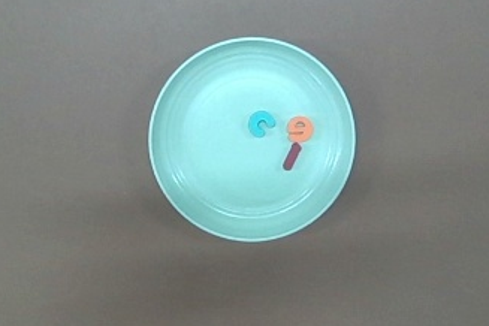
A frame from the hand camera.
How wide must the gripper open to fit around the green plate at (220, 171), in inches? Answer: The green plate at (220, 171): about 7.8 in.
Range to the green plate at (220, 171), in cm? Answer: The depth is 57.5 cm.
